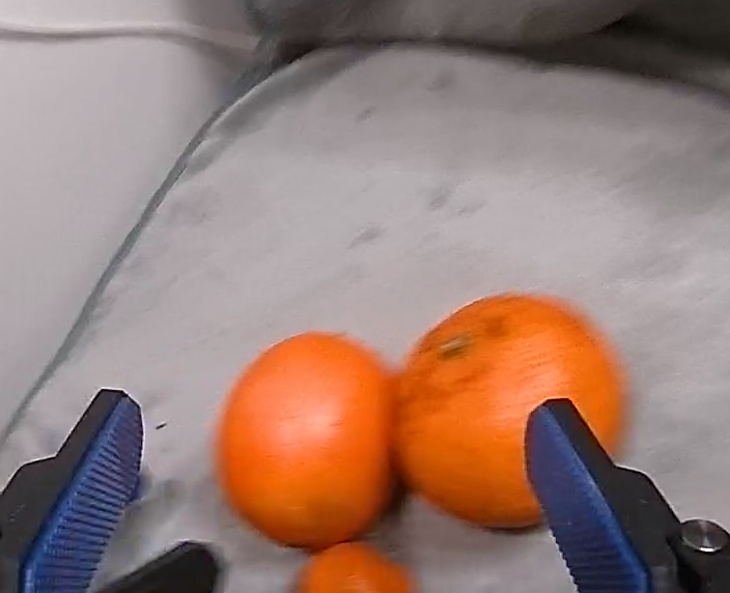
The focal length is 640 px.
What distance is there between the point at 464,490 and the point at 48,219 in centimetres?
27.8

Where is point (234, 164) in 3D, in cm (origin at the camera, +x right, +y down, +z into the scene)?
(-7.3, -7.4, 34.7)

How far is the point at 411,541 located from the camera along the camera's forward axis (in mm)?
210

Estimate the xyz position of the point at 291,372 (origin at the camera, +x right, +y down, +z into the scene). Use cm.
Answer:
(-2.3, 2.5, 20.6)

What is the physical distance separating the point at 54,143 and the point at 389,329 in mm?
216

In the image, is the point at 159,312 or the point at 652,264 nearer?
the point at 652,264

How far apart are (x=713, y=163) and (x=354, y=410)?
0.162 meters

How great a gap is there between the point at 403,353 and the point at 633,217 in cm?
10.2

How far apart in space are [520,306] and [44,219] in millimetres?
271

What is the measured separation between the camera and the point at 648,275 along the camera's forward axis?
0.694ft

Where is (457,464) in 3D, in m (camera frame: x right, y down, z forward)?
(0.026, 0.046, 0.170)

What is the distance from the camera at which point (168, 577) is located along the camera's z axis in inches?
6.34

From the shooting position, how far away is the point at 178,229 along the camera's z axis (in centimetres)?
34.4

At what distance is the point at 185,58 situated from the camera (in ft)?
1.179

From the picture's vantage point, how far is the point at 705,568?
0.218 feet

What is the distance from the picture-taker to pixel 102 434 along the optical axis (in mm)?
95

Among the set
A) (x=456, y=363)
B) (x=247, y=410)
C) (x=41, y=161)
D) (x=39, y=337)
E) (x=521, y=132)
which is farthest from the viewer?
(x=39, y=337)

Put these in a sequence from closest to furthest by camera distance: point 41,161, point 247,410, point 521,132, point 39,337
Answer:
point 247,410
point 521,132
point 41,161
point 39,337

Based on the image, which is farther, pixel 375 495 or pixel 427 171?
pixel 427 171

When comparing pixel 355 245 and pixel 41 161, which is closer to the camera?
pixel 355 245

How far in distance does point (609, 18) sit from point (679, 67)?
0.122 ft

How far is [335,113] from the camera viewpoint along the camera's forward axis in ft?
1.075

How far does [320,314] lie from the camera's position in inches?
10.74
